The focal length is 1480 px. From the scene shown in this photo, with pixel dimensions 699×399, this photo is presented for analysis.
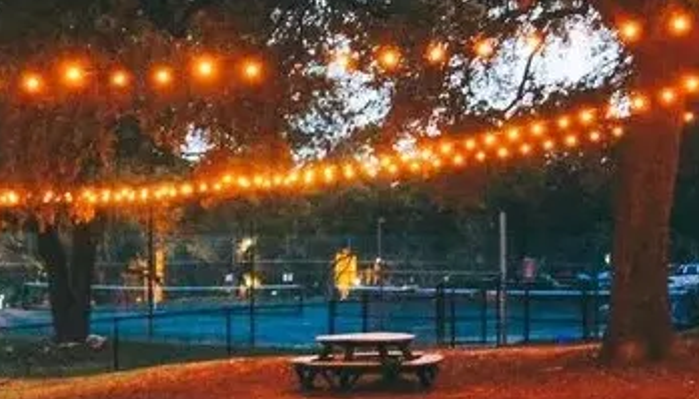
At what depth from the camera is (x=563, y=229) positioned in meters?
62.3

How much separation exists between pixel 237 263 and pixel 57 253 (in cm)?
1096

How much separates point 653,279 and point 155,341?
14635 millimetres

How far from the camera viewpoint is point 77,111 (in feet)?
69.3

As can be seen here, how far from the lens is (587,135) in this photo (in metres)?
24.3

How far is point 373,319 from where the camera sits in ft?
113

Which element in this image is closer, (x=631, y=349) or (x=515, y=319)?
(x=631, y=349)

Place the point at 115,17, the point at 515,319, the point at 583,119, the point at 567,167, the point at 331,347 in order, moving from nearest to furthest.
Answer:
1. the point at 115,17
2. the point at 331,347
3. the point at 583,119
4. the point at 515,319
5. the point at 567,167

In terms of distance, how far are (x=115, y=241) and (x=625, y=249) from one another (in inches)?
1268

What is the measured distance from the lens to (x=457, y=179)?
2643cm

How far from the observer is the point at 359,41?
17.7 metres

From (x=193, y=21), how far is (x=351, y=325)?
1923 cm

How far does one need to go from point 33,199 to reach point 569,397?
39.0 feet

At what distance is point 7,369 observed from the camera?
90.5 ft

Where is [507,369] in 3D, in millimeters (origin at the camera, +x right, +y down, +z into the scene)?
(2080, 2251, 19694)

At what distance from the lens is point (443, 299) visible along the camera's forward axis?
28047 millimetres

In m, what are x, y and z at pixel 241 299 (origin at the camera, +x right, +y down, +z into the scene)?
(-3.04, 2.82, 41.40)

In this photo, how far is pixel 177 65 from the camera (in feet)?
61.5

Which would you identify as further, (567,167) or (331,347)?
(567,167)

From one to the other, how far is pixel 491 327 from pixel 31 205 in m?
12.4

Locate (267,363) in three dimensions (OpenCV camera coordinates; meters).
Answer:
(-1.22, 2.44, 21.85)

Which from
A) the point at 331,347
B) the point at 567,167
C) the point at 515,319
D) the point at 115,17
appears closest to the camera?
the point at 115,17

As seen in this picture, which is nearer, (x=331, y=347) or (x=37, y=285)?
(x=331, y=347)
